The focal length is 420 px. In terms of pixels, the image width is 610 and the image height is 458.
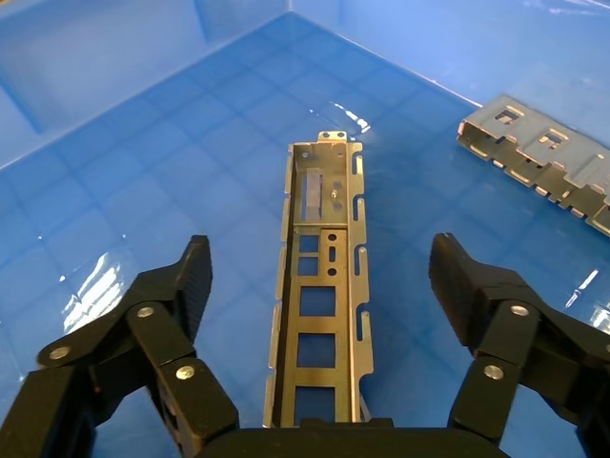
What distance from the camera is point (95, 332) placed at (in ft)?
0.34

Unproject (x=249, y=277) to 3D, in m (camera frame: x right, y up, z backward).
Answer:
(-0.024, -0.021, -0.181)

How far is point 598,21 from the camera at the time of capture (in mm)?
171

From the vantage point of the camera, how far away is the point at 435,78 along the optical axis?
244 mm

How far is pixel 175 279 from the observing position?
12.7 centimetres

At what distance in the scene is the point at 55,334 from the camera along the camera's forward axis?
0.17m

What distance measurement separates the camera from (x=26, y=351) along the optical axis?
0.17 m

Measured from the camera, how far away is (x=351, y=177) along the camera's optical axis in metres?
0.17

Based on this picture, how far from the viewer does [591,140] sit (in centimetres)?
19.3

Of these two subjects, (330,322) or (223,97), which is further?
(223,97)

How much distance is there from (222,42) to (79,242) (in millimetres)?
167

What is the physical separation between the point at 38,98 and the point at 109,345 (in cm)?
19.0

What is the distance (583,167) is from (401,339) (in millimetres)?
112

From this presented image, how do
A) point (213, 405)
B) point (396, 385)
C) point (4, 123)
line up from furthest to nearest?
point (4, 123)
point (396, 385)
point (213, 405)

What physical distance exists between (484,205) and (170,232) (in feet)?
0.49

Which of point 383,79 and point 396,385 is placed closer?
point 396,385

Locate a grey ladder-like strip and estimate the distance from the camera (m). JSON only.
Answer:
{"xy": [579, 177], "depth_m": 0.180}

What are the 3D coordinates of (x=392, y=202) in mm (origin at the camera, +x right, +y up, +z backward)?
(41, 12, -199)
